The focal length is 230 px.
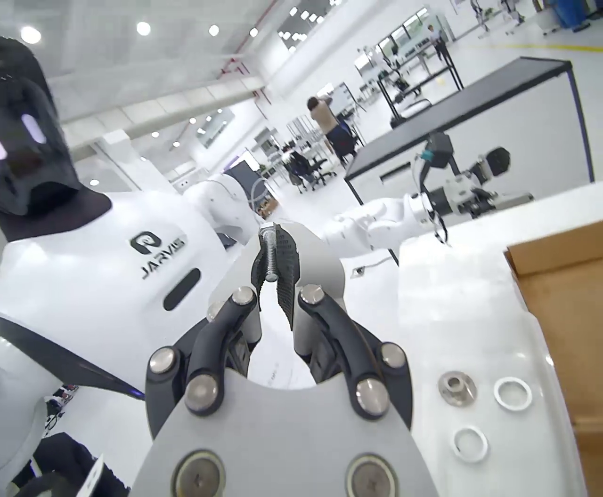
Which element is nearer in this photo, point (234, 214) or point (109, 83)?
point (234, 214)

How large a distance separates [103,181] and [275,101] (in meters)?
5.06

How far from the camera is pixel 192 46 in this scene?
4.70m

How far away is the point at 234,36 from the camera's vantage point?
540.2 cm

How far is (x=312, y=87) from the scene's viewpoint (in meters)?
6.11

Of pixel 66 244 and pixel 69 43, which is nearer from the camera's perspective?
pixel 66 244

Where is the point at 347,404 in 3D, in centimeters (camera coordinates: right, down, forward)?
(1.4, 4.2, 5.6)

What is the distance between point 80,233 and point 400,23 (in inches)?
281.55

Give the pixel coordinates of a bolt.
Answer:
(269, 256)

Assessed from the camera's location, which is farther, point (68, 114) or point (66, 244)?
point (68, 114)

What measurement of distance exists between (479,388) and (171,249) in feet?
1.70

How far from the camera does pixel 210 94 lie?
5.83 metres

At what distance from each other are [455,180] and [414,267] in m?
0.30

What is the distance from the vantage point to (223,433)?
51 mm

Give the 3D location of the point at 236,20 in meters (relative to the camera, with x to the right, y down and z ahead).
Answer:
(-1.222, -5.035, 4.937)

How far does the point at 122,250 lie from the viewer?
0.28m

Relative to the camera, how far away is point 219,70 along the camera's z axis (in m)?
5.96

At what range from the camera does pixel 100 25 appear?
116.77 inches
